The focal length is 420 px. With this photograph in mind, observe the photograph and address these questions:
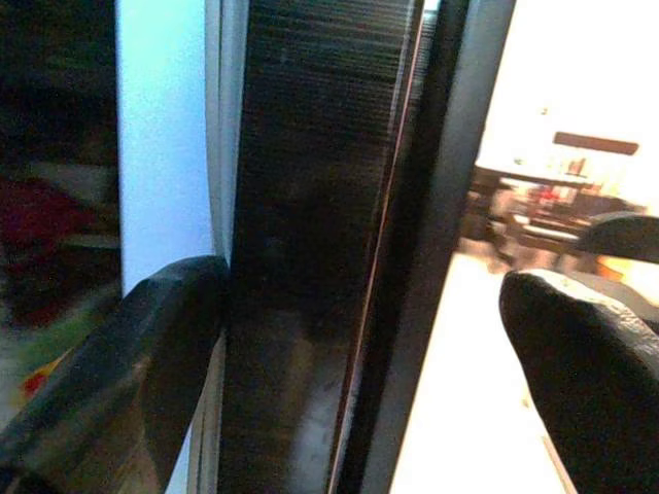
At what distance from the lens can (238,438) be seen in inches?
3.67

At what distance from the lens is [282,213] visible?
2.94 inches

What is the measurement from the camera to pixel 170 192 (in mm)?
97

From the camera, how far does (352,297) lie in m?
0.081

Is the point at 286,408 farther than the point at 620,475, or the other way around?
the point at 286,408

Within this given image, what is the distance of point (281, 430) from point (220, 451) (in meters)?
0.016

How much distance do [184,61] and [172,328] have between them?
0.193ft

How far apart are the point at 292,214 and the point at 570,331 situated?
54 mm

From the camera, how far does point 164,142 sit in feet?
0.309

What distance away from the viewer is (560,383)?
7.8 centimetres

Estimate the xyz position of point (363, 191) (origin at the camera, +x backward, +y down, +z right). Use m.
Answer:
(-0.074, -0.009, 0.006)

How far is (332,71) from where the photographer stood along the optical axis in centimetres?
6.8

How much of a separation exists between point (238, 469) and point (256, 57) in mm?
88

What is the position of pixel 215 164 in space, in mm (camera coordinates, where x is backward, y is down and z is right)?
(-83, -16, -23)

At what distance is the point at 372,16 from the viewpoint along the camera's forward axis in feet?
0.220

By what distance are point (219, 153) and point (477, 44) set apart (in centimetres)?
5.4

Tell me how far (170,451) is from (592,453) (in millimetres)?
70

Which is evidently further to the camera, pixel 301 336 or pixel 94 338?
pixel 301 336

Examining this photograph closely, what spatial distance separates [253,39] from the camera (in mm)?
68

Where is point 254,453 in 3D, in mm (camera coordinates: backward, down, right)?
(-94, 48, -17)
